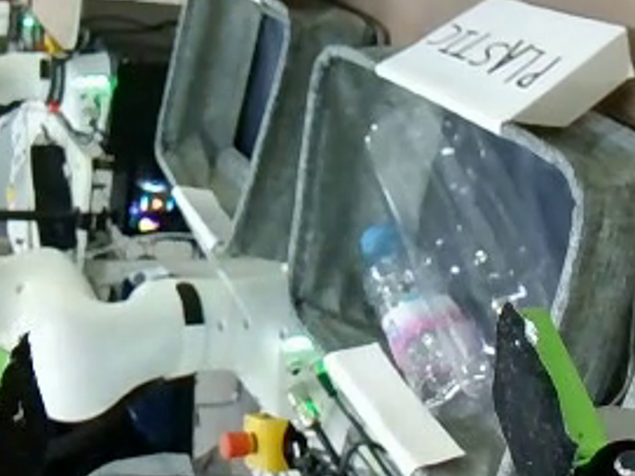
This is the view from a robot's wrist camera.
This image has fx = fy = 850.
Tell me how far into the scene the surface at (526, 155) sits, measured from the camera. Measure in cm. Answer in JSON.

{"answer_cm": 54.1}

Tell me how far into the scene the surface at (575, 155) sits, measured from the camera. Measure in cm. Answer in JSON.

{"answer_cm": 40.6}

Tell me how far into the scene the surface at (380, 90) sits, measured from the camera. Measure in cm. Answer in JSON.

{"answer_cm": 62.4}

